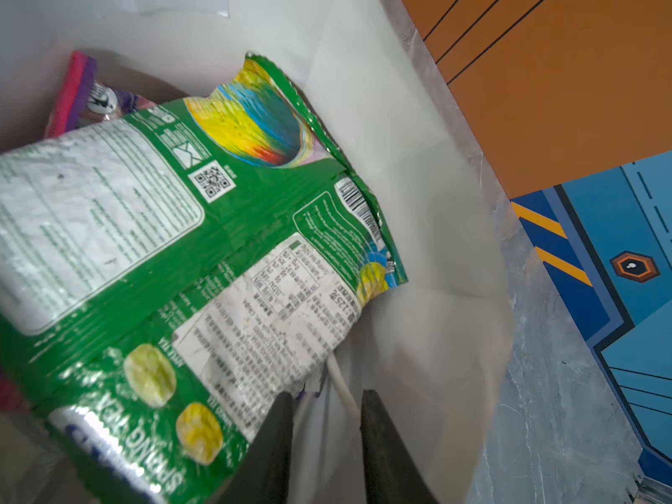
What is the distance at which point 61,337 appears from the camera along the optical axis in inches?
3.10

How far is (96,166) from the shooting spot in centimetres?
9.0

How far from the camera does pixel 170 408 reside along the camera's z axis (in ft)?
0.287

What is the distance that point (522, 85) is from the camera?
0.380m

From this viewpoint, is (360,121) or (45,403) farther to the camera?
(360,121)

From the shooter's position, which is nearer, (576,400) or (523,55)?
(523,55)

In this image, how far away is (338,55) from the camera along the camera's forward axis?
4.26 inches

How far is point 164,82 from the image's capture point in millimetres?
135

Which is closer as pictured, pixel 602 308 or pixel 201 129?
pixel 201 129

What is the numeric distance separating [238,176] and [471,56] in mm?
444

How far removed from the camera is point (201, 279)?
0.319 feet

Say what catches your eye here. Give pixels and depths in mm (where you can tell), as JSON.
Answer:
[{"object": "purple-and-pink packet", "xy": [80, 91], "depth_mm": 104}, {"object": "thin white cord handle", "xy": [339, 379]}, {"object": "floral-print paper bag", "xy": [434, 219]}, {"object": "glossy green snack packet", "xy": [141, 261], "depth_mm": 89}]

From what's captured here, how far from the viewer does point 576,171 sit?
1.275ft

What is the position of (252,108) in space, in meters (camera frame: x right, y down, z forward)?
(-0.037, -0.059, 0.121)

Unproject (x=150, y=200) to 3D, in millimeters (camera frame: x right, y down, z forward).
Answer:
(-63, -16, 94)

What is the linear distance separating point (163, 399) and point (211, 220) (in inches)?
2.21

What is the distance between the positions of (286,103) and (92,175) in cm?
8.5

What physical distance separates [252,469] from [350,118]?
0.391ft
